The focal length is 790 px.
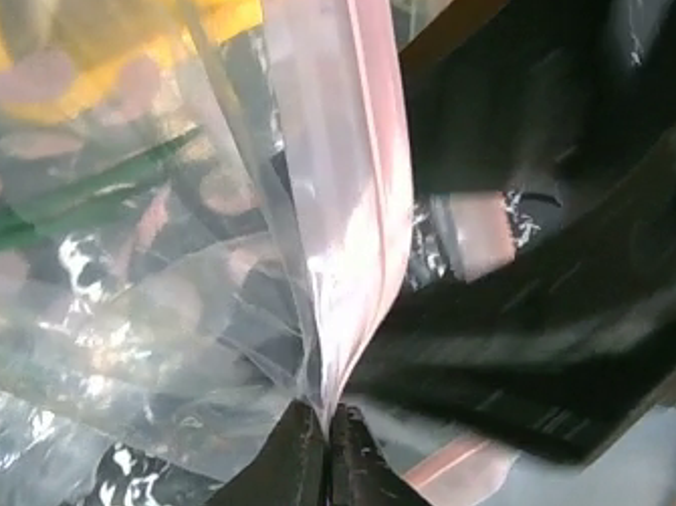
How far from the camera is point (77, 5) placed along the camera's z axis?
0.906 ft

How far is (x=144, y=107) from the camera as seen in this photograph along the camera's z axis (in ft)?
0.915

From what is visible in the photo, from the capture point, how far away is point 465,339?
14.0 cm

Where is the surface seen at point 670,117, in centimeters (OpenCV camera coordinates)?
(5.8, -2.3, 13.7)

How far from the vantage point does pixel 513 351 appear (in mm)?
135

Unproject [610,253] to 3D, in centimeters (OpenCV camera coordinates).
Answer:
(4.1, 0.0, 11.9)

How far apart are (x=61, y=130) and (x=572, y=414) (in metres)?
0.215

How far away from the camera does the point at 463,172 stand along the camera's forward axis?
7.67 inches

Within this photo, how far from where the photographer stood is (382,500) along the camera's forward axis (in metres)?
0.092

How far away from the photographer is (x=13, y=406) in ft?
1.083

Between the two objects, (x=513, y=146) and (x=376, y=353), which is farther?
(x=513, y=146)

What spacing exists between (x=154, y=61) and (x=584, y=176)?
0.520 ft

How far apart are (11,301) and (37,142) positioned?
7.1 cm

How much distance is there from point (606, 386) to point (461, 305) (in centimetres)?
3.0

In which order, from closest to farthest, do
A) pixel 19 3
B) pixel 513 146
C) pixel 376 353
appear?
pixel 376 353 < pixel 513 146 < pixel 19 3

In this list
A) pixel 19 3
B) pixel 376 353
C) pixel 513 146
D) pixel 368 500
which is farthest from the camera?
pixel 19 3

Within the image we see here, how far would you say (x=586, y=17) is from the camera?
15.7cm

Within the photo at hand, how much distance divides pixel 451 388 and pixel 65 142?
0.627 feet

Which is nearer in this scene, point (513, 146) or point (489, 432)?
point (489, 432)

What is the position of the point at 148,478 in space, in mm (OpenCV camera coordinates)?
(-96, 114, 390)

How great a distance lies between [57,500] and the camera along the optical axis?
1.158ft

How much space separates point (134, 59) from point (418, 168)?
0.436 ft
